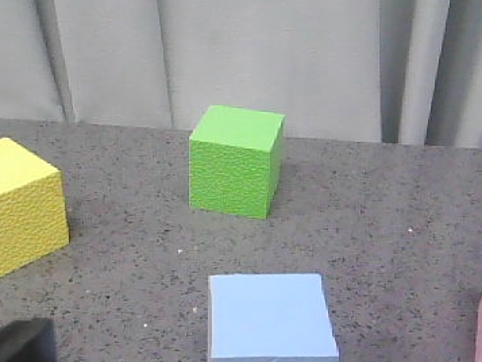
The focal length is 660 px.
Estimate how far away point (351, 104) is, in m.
0.60
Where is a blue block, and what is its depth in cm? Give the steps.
Position in the image: (272, 349)
Edge pixels: (208, 358), (338, 358)
Apparent span = 338 - 208 = 130 px
True span: about 6.0 cm
Distance = focal length * true span / apparent span = 660 * 6.0 / 130 = 30.5 cm
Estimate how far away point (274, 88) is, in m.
0.60
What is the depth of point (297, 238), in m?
0.48
